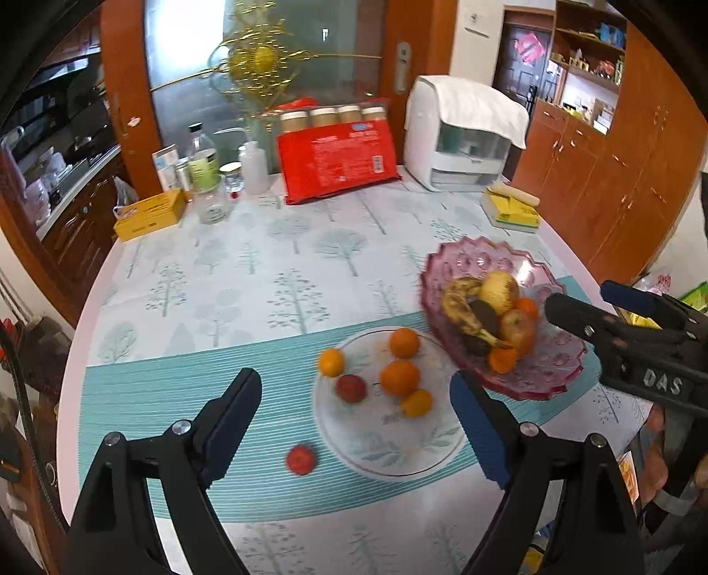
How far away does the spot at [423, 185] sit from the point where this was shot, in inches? Estimated at 25 in.
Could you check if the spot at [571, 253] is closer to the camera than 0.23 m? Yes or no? No
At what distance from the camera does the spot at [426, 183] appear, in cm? Close to 62 cm.
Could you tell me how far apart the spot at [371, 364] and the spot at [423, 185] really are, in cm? 50 cm
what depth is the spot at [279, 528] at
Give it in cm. The camera is 21 cm from the spot at [279, 528].
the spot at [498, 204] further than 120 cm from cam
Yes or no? No
